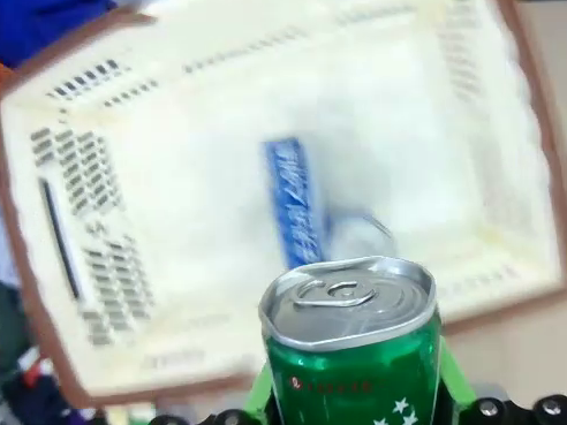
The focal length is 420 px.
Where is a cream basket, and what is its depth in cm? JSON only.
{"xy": [83, 232], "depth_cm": 33.0}
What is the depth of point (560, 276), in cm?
24.1
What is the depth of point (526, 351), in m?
0.463
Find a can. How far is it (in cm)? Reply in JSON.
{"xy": [353, 370], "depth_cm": 9.8}
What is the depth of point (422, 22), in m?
0.377
